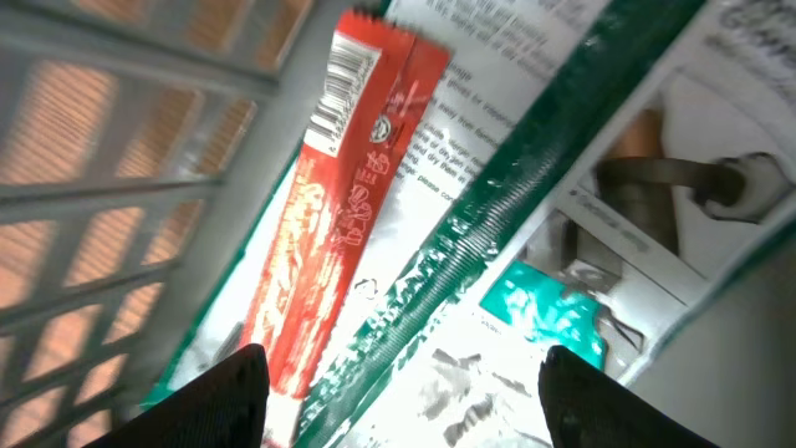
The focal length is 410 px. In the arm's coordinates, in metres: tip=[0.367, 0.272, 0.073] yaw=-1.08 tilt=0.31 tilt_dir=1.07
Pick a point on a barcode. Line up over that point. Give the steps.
Barcode: at (352, 56)
Going straight down, the gripper lands at: (418, 305)
Gap right in the picture ≈ -0.019 m
Gap up in the picture ≈ 0.076 m
Picture right, in the arm's axes = (cos(yaw), sin(yaw)) = (cos(-1.08), sin(-1.08)) = (0.471, -0.882)
Picture up, in the arm's axes = (-sin(yaw), cos(yaw)) = (0.882, 0.471)
Move = gap right × picture right + gap up × picture up = -0.019 × (0.471, -0.882) + 0.076 × (0.882, 0.471) = (0.058, 0.053) m
Target = tip + move = (0.367, 0.272) + (0.058, 0.053) = (0.425, 0.325) m
Distance to move = √(0.058² + 0.053²) = 0.079 m
Lined up before moving (within 0.02 m)? 0.079 ≥ 0.02, so no
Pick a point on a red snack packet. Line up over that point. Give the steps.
Red snack packet: at (386, 70)
Going straight down, the gripper lands at: (418, 305)
Gap right in the picture ≈ -0.009 m
Gap up in the picture ≈ 0.072 m
Picture right, in the arm's axes = (cos(yaw), sin(yaw)) = (cos(-1.08), sin(-1.08)) = (0.471, -0.882)
Picture up, in the arm's axes = (-sin(yaw), cos(yaw)) = (0.882, 0.471)
Move = gap right × picture right + gap up × picture up = -0.009 × (0.471, -0.882) + 0.072 × (0.882, 0.471) = (0.059, 0.042) m
Target = tip + move = (0.367, 0.272) + (0.059, 0.042) = (0.426, 0.314) m
Distance to move = √(0.059² + 0.042²) = 0.072 m
Lined up before moving (within 0.02 m)? 0.072 ≥ 0.02, so no
